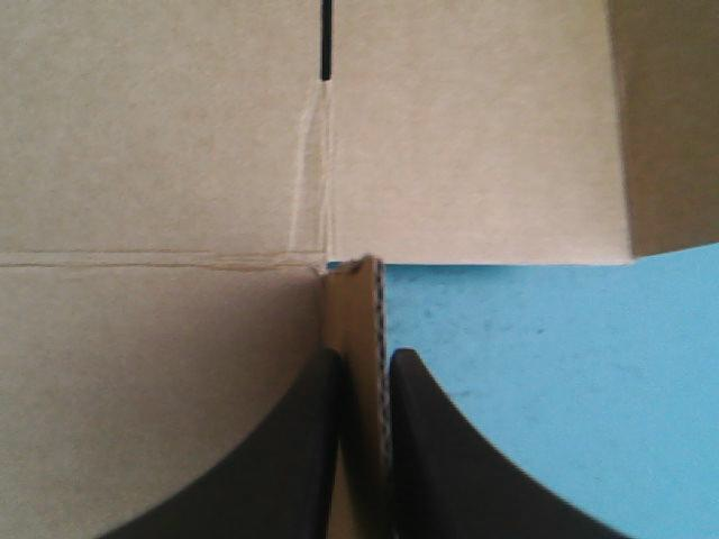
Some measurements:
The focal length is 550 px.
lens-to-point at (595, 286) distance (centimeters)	23.5
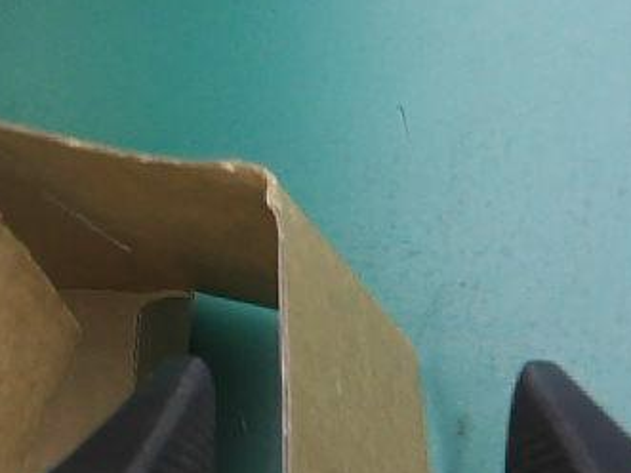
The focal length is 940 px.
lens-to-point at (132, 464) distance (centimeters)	9.3
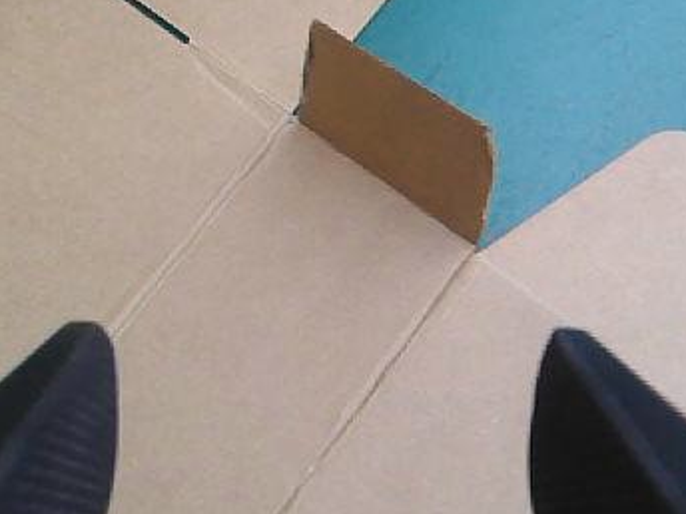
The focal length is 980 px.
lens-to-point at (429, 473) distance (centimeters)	39.8
